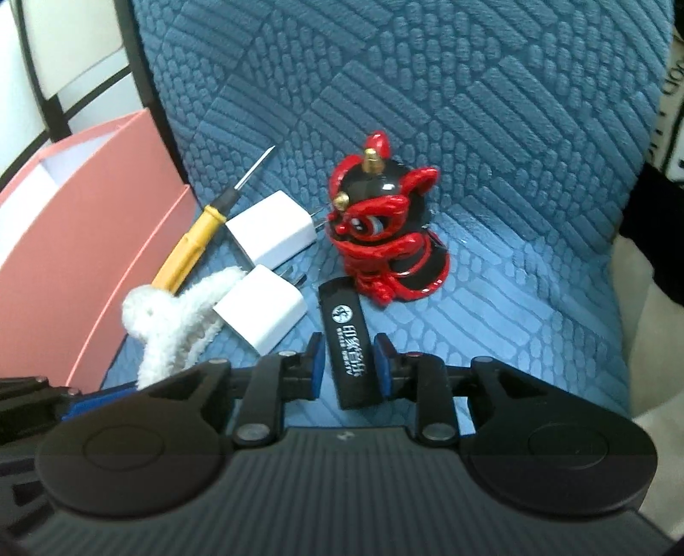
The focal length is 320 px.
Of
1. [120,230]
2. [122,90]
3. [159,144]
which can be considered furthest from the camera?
[122,90]

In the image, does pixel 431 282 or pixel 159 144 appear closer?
pixel 431 282

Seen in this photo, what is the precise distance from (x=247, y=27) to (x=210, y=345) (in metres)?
0.21

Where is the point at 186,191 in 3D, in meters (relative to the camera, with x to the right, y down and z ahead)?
(-0.144, -0.065, 0.257)

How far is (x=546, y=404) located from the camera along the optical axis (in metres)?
0.06

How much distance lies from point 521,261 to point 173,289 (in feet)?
0.85

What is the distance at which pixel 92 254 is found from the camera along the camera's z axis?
171 millimetres

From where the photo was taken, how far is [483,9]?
113 mm

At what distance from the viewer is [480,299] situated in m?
0.19

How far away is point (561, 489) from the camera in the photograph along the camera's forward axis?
0.112 feet

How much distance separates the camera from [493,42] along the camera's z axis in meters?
0.12

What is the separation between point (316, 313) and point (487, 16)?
0.668 ft

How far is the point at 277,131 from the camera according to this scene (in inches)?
8.61

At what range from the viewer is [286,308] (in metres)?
0.18

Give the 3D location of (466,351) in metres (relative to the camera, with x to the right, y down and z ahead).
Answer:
(0.069, 0.051, 0.170)

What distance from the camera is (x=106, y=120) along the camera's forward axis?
1.644ft

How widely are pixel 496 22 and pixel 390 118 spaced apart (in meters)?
0.09

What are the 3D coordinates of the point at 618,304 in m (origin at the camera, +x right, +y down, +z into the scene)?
(0.189, 0.028, 0.161)

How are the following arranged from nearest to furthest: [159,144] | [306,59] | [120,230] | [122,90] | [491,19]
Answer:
[491,19]
[306,59]
[120,230]
[159,144]
[122,90]

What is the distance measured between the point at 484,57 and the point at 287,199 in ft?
0.55

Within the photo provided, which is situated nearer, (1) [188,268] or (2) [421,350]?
(2) [421,350]

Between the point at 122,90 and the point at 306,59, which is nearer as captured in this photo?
the point at 306,59

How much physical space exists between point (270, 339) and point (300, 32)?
18.3cm
